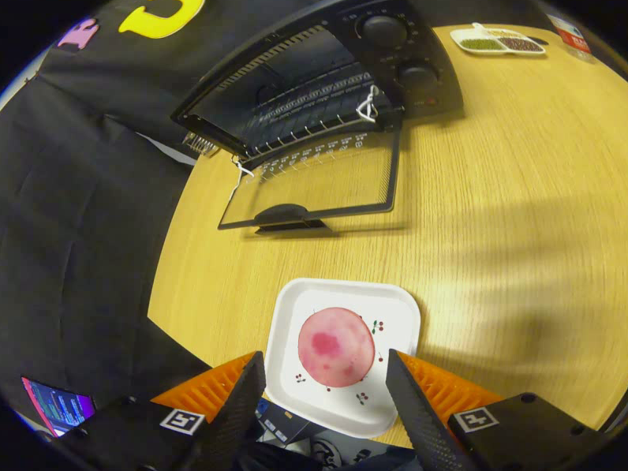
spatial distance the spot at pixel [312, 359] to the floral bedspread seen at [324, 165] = Floral bedspread not visible
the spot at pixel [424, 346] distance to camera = 17.5 centimeters
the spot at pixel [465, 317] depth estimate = 16.4 centimeters
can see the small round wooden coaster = NO
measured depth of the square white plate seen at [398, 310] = 19.2 centimeters
